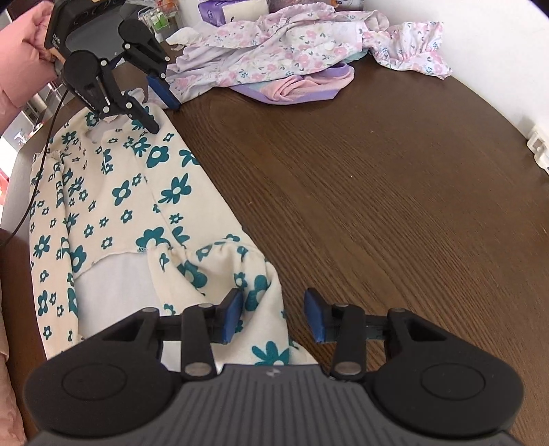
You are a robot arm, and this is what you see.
Which has the larger depth value, point 435,214 or point 226,313?
(A) point 435,214 (B) point 226,313
A
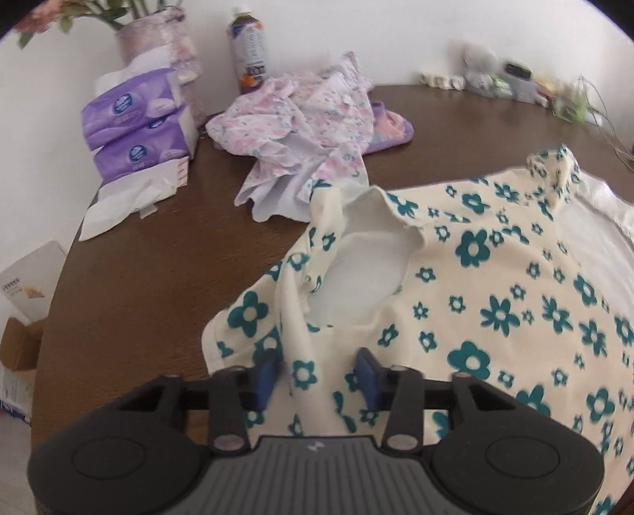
Which has the larger depth value, point 388,79 or point 100,94?
(A) point 100,94 (B) point 388,79
B
